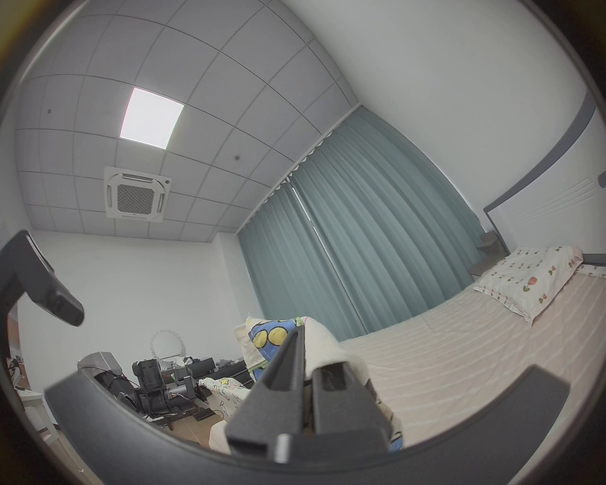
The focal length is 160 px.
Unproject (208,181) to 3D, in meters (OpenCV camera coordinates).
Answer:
(-1.328, -0.864, 2.020)

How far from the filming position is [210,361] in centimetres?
174.6

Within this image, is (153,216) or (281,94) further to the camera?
(153,216)

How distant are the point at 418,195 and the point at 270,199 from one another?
224.6 centimetres

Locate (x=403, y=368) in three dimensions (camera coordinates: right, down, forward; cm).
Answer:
(49.8, 61.8, 60.2)

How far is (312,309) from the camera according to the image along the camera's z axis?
2.159 m

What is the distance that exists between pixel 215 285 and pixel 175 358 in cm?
147.4

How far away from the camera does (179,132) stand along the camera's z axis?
4.192ft

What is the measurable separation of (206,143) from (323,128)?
158.0 cm

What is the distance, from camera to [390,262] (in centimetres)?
161.7

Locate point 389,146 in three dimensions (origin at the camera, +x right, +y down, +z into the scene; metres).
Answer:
(1.036, -1.143, 1.623)

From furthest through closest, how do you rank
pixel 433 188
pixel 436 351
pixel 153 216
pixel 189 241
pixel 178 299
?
pixel 189 241 > pixel 178 299 > pixel 153 216 > pixel 433 188 > pixel 436 351

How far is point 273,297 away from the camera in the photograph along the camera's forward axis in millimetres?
2633

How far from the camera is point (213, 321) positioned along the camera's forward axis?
2.401 m

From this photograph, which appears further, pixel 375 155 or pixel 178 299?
pixel 178 299

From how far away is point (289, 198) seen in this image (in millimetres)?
2526

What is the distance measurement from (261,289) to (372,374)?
239.7 centimetres

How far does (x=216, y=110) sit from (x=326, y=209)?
175.1 centimetres

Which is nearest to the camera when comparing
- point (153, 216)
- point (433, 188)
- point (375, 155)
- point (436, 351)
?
point (436, 351)

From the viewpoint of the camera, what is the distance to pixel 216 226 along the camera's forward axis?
9.595 feet

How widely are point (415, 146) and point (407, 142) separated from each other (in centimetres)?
10.9

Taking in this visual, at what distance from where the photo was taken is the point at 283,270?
250.7cm

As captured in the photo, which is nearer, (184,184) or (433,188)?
(433,188)
